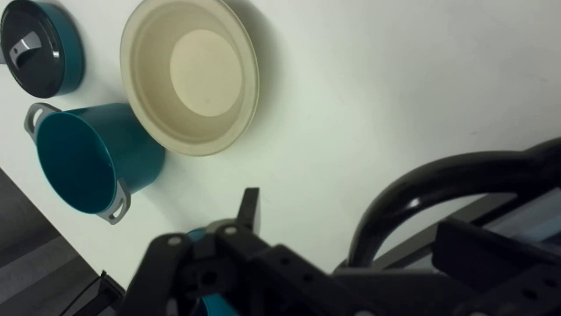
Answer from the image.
Along the camera's viewing axis, the surface at (453, 244) is 13.9 centimetres out.
The distance from the camera to the surface at (238, 76) is 32.0 centimetres.
Looking at the surface at (444, 251) and the surface at (351, 177), the one further back is the surface at (351, 177).
How much farther the surface at (78, 114) is than the surface at (473, 253) from the camera: 19.3 centimetres.
